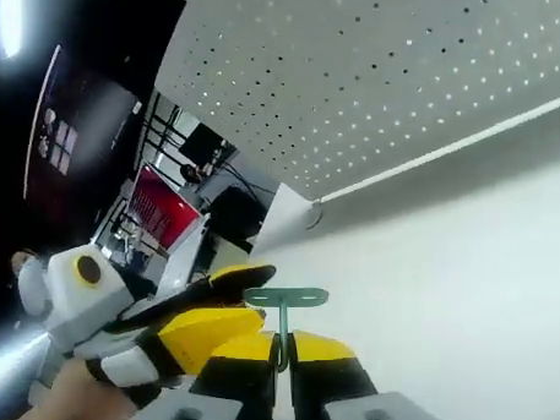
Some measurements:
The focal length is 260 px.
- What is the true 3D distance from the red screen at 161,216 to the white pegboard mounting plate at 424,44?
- I get 814 millimetres.
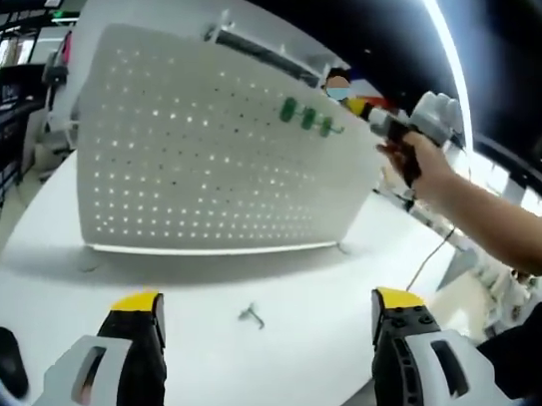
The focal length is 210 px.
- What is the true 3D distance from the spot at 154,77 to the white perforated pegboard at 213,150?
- I get 147 millimetres.
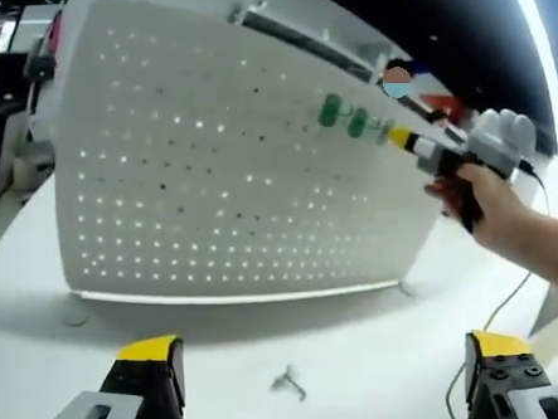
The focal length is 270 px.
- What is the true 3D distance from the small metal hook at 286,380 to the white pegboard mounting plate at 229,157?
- I get 285 millimetres.
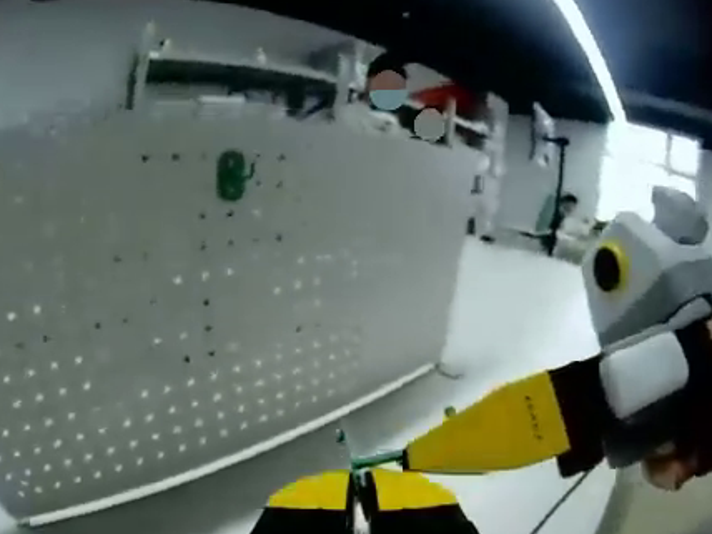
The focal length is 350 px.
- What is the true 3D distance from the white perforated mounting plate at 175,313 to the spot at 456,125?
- I get 4029 millimetres.
